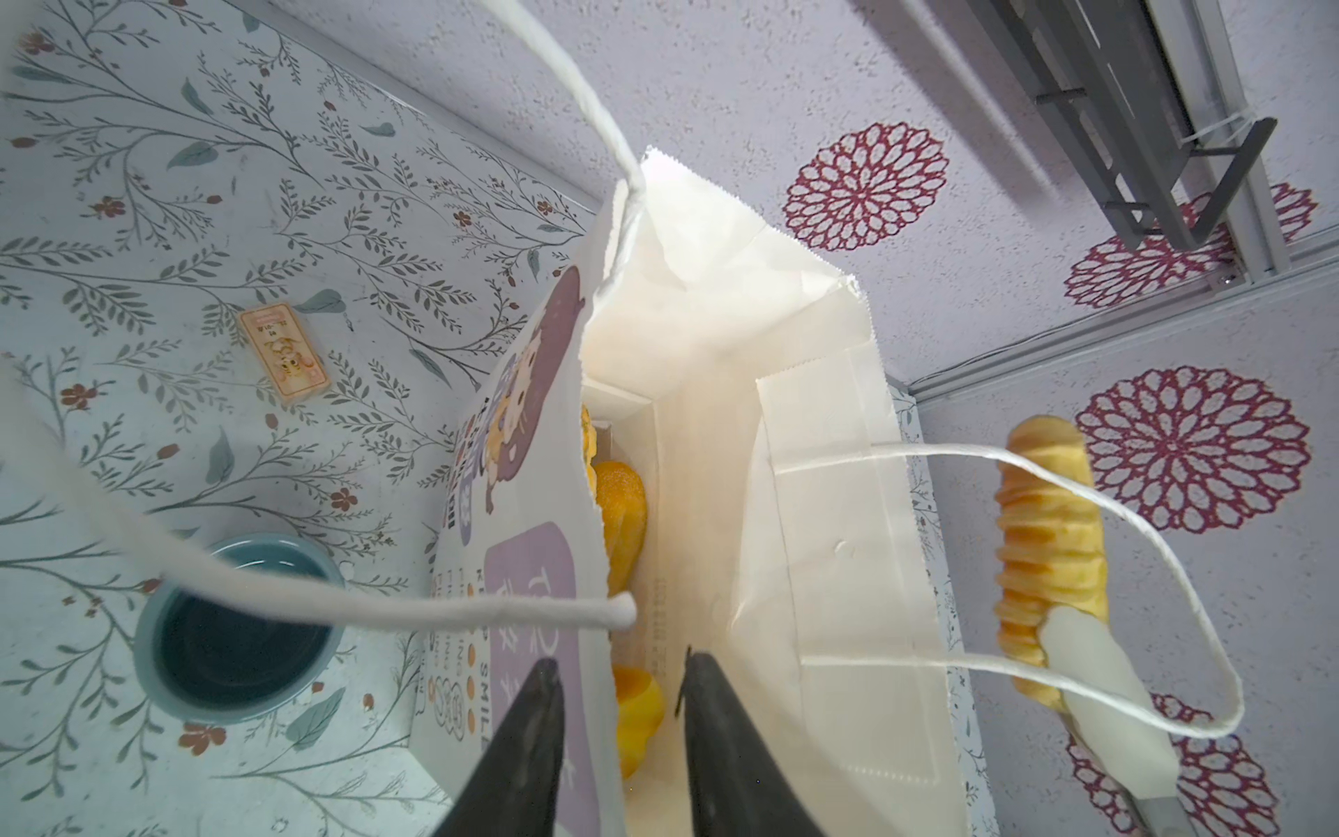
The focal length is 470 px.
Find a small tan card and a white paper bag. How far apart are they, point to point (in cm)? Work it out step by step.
Small tan card: pixel (272, 326), depth: about 30.2 cm
White paper bag: pixel (722, 361), depth: about 24.4 cm
Offset across the image: about 28.0 cm
Depth offset = 30.2 - 24.4 = 5.8 cm
Distance = sqrt(offset across the image^2 + depth offset^2) = sqrt(28.0^2 + 5.8^2) = 28.6 cm
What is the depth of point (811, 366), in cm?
20.4
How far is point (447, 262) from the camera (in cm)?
39.9
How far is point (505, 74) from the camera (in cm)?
43.8
